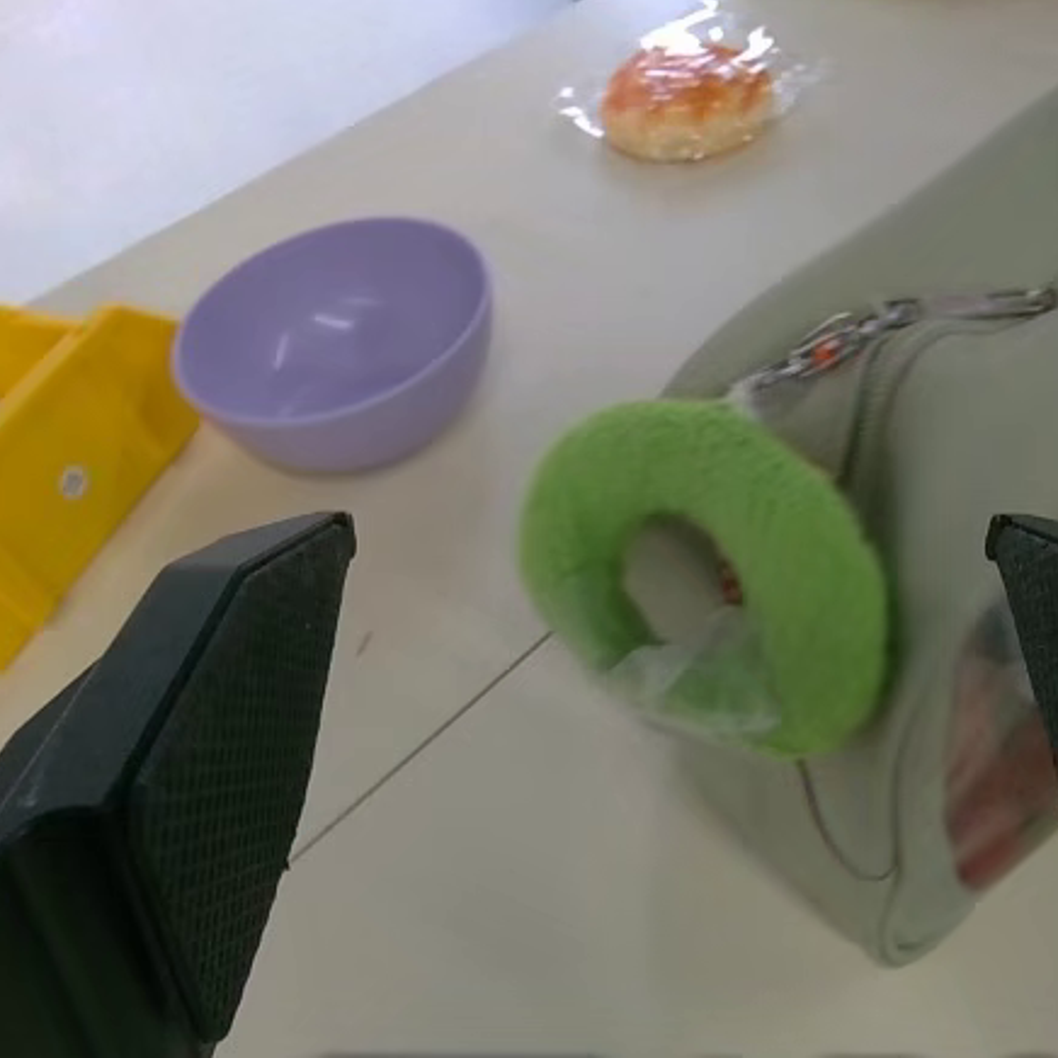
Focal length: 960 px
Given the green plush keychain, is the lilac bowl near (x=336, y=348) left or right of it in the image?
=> left
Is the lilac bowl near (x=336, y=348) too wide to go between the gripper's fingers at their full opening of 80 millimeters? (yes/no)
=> yes
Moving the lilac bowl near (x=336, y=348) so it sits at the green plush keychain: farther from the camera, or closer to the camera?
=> closer
